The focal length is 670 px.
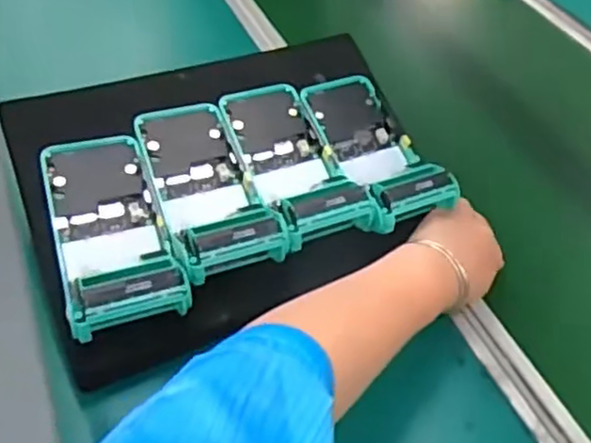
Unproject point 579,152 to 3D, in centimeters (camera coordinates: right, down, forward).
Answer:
(34.2, -8.2, 76.5)

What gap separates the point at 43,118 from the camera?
22.68 inches

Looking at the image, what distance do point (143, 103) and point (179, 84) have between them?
0.038 m

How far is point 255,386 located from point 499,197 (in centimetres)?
49.7

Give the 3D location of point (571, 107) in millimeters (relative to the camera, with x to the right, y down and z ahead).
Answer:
(350, -144, 801)

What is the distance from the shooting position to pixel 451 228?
0.529m

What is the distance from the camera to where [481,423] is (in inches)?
19.47

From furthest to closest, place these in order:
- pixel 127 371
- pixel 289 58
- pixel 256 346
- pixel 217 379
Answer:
pixel 289 58 → pixel 127 371 → pixel 256 346 → pixel 217 379

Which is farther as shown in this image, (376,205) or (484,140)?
(484,140)

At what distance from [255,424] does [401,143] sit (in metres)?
0.360

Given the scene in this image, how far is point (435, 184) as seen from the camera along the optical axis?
53.7 centimetres

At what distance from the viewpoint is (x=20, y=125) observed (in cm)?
57.0

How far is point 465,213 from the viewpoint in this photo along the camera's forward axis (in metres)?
0.561

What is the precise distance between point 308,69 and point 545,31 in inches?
17.21

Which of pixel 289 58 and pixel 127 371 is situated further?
pixel 289 58

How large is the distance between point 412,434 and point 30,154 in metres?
0.368

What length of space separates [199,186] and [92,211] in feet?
0.272

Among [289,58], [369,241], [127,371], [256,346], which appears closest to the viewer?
[256,346]

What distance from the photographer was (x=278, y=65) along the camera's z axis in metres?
0.654

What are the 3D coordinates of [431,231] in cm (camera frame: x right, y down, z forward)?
(10.9, 0.8, 52.4)

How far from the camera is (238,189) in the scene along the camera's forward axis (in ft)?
1.853

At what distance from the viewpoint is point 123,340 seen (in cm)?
50.7

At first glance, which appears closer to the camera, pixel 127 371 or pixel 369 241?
pixel 127 371
